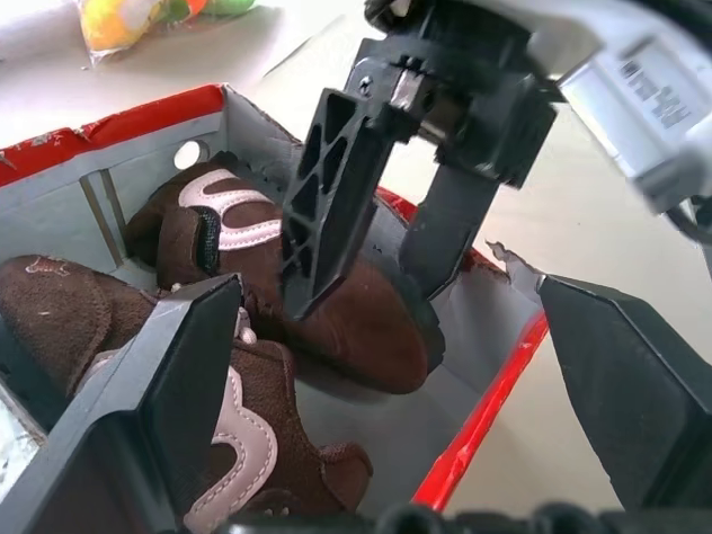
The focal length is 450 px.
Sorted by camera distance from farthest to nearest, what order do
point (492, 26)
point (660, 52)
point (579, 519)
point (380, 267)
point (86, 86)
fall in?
point (86, 86)
point (380, 267)
point (492, 26)
point (660, 52)
point (579, 519)

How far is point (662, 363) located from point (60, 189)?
7.81 inches

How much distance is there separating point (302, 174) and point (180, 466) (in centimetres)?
9.4

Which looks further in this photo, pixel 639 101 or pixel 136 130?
pixel 136 130

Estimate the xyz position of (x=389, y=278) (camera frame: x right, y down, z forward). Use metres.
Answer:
(0.013, 0.005, 0.170)

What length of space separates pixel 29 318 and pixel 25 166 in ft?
0.196

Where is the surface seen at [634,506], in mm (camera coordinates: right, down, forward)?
(43, 37, 68)

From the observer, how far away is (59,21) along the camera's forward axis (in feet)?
1.120

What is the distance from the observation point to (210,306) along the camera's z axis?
0.270ft

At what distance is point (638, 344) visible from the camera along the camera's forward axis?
0.070 metres

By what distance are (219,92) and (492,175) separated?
145 millimetres

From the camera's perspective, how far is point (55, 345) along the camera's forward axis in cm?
13.3

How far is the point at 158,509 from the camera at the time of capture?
0.218ft

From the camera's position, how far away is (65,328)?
13.6 centimetres

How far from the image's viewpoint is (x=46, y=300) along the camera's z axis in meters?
0.140

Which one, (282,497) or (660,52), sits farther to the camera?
(282,497)

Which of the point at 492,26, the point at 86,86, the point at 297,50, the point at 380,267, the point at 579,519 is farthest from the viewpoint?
the point at 297,50

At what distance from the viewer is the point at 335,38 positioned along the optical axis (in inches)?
16.21

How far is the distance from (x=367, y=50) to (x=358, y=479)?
13.4 centimetres

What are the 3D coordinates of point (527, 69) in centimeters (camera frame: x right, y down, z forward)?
(4.9, -5.6, 12.6)

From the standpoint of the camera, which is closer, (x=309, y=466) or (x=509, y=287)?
(x=309, y=466)

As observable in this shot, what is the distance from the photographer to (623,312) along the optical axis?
0.075m

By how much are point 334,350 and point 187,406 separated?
0.094 meters
